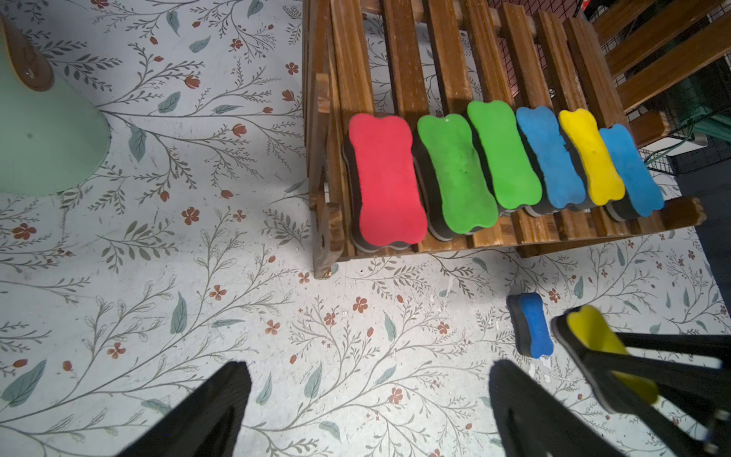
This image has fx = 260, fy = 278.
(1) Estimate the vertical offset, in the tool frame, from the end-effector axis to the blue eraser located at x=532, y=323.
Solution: down by 5.8 in
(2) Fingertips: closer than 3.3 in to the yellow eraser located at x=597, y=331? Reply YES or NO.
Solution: NO
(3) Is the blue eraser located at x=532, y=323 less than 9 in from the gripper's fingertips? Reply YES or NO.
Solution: NO
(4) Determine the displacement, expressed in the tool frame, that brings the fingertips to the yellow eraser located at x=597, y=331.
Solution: right by 6.9 in / down by 2.5 in / forward by 3.0 in
